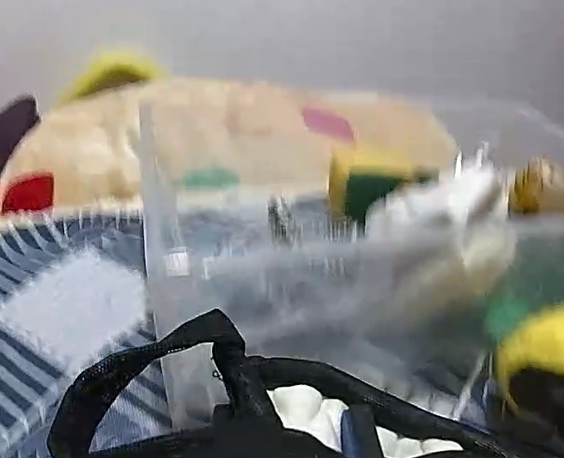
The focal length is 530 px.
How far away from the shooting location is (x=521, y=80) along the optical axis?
1762mm

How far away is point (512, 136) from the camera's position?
1.125 ft

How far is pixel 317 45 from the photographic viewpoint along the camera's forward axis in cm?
155.4

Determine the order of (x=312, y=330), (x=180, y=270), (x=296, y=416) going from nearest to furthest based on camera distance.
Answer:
(x=296, y=416) → (x=180, y=270) → (x=312, y=330)

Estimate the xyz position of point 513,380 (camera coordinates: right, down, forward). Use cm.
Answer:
(8.3, 5.2, 17.0)

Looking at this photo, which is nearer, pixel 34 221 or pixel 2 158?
pixel 34 221

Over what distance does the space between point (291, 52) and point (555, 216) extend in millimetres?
1441

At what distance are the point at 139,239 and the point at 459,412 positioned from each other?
8.07 inches

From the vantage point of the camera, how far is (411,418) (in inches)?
4.77

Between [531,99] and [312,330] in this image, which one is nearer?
[312,330]

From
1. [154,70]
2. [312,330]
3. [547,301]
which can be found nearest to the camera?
[312,330]

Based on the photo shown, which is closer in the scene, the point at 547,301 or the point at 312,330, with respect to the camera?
the point at 312,330

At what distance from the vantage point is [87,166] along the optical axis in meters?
0.62

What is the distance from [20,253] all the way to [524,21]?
73.46 inches

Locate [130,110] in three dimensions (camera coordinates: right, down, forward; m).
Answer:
(-0.220, -0.177, 0.737)

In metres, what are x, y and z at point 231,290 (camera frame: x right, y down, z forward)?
(-0.016, 0.019, 0.162)

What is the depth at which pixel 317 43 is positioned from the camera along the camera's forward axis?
60.94 inches

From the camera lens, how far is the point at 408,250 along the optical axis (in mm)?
173

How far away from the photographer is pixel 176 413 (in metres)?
0.19

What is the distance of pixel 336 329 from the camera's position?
0.19m

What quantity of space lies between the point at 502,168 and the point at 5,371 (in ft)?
1.12

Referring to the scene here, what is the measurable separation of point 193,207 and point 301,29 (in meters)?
1.33

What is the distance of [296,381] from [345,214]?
194 millimetres
